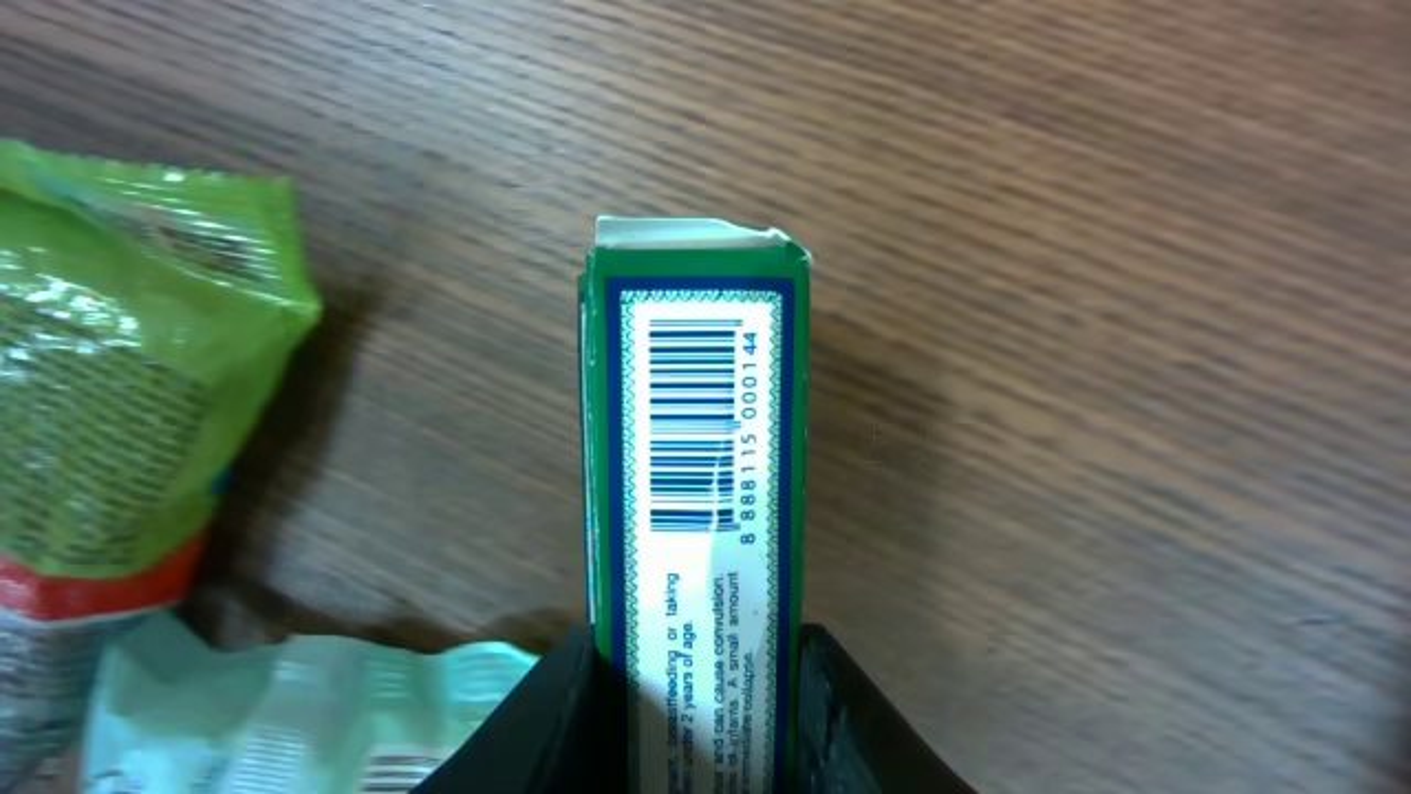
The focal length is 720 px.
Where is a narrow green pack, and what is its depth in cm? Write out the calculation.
Position in the image: (693, 287)
Edges: (587, 506), (803, 506)
Span in pixels = 803 - 587 = 216 px
True span ~ 2.3 cm
Depth = focal length * true span / span in pixels = 720 * 2.3 / 216 = 7.7 cm
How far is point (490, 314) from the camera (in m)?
0.129
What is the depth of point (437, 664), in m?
0.124
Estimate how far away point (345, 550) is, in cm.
13.5
